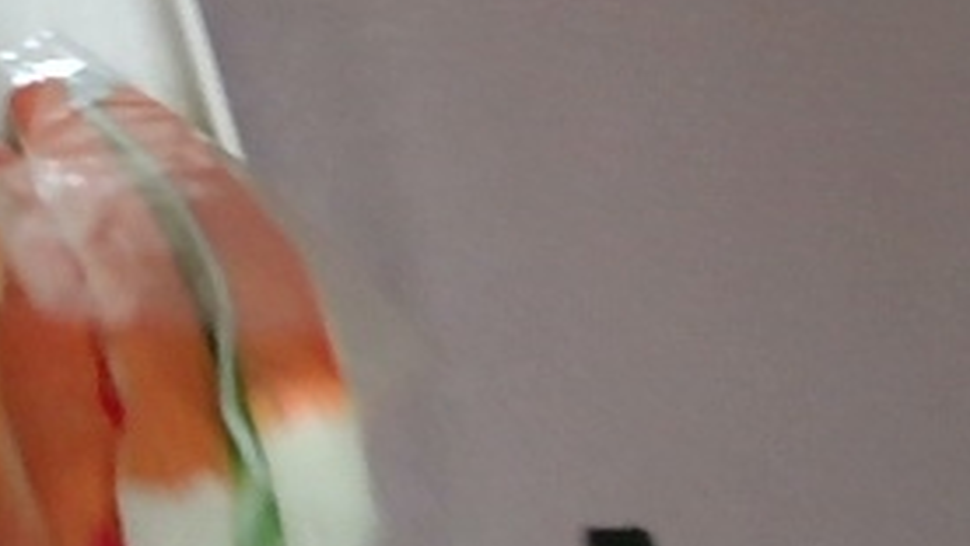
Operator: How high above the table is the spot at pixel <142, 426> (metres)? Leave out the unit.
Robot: 0.095
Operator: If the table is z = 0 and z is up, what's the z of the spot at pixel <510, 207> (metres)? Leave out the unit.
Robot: 0.000
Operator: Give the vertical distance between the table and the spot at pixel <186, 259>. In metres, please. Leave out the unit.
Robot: 0.088
